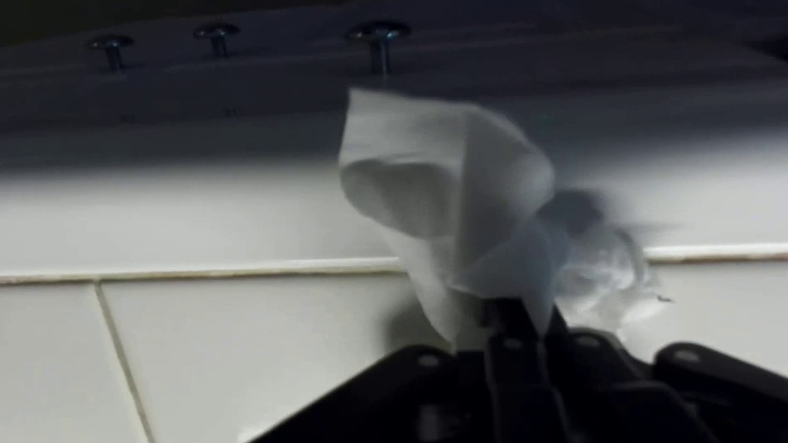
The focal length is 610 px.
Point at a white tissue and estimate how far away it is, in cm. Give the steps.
Position in the image: (447, 175)
Edges: (415, 289), (546, 156)
Apparent span = √((546 - 415)² + (289 - 156)²) = 187 px
Real span ≈ 4.6 cm
Distance from the camera = focal length × real span / apparent span = 610 × 4.6 / 187 = 15.0 cm
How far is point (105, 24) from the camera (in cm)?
105.7
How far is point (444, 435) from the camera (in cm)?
12.3
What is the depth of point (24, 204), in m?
0.176
